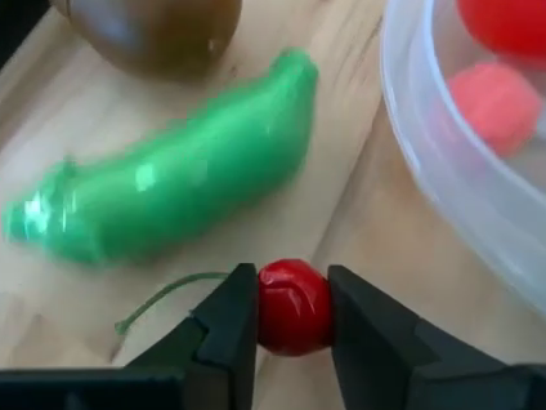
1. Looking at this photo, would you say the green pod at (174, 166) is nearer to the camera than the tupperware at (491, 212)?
no
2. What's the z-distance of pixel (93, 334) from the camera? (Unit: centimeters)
12.2 cm
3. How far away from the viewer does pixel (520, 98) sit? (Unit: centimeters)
10.7 cm
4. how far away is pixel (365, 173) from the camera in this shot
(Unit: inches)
5.3 in
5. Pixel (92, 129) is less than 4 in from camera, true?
no
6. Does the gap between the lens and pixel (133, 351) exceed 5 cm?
yes
